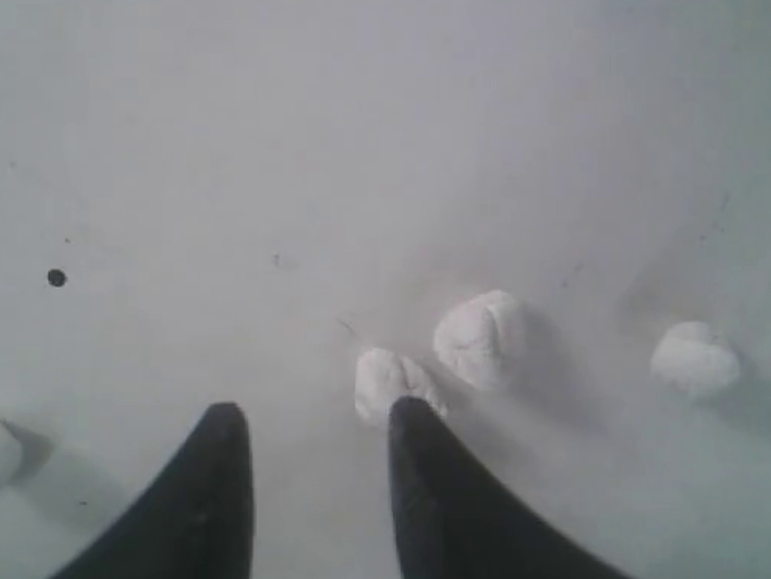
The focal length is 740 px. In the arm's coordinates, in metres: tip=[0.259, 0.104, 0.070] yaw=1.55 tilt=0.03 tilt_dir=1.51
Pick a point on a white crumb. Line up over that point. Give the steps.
White crumb: pixel (386, 381)
Where the gripper would land: (300, 311)
Offset right in the image ≈ 0.021 m
Offset up in the image ≈ -0.018 m
Image right, in the arm's axes = (cos(yaw), sin(yaw)) = (cos(1.55), sin(1.55)) = (0.021, 1.000)
Image up, in the arm's axes = (-sin(yaw), cos(yaw)) = (-1.000, 0.021)
Move = offset right * image right + offset up * image up = 0.021 * (0.021, 1.000) + (-0.018) * (-1.000, 0.021) = (0.018, 0.021) m
Target = tip + move = (0.259, 0.104) + (0.018, 0.021) = (0.277, 0.125) m
Length of the move = sqrt(0.018^2 + 0.021^2) = 0.028 m
Lined up already (within 0.02 m)? 0.028 >= 0.02, so no
